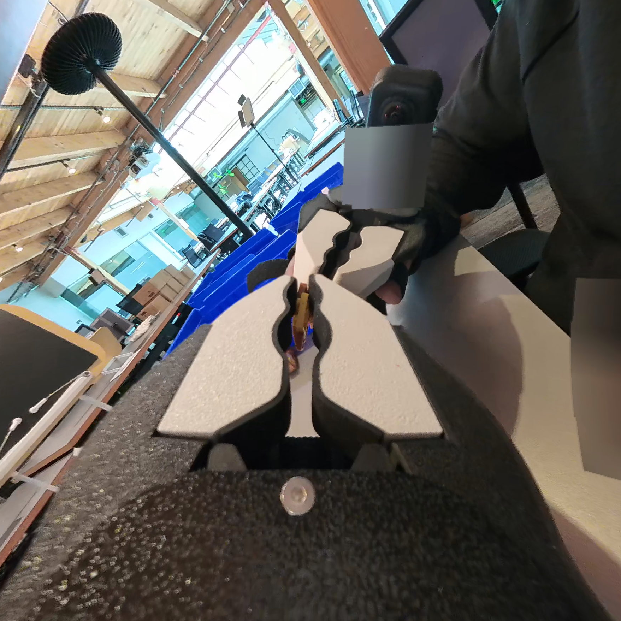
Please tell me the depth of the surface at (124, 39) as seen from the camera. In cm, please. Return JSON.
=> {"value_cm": 357}
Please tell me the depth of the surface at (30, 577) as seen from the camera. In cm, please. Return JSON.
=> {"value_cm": 4}
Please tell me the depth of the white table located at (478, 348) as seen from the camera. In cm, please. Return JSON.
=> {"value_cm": 24}
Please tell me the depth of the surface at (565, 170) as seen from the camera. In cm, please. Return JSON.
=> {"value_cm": 23}
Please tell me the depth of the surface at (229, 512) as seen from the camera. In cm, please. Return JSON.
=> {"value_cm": 5}
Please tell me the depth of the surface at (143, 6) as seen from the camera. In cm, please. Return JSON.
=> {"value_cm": 338}
